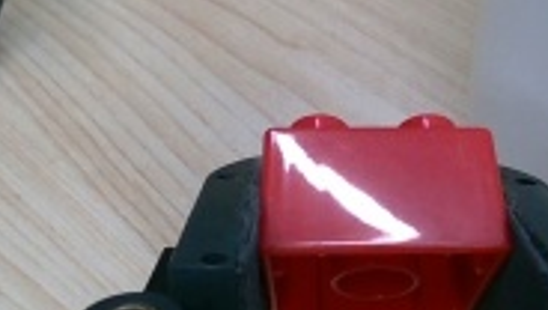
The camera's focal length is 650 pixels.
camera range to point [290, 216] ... 4 in
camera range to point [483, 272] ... 3 in
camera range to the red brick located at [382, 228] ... 3 in
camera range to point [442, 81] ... 8 in
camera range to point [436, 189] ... 4 in
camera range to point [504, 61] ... 5 in
